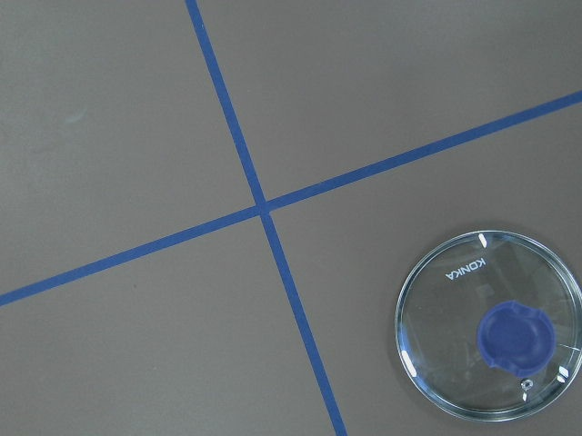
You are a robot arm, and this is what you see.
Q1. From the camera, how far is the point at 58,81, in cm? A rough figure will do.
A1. 41 cm

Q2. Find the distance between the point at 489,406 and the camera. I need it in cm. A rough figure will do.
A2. 38 cm

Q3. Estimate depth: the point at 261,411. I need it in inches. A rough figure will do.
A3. 16 in

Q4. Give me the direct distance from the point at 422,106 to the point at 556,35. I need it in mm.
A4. 142 mm

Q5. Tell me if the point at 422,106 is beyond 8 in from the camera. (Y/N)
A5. Y

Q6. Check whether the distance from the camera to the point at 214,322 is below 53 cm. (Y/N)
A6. Y

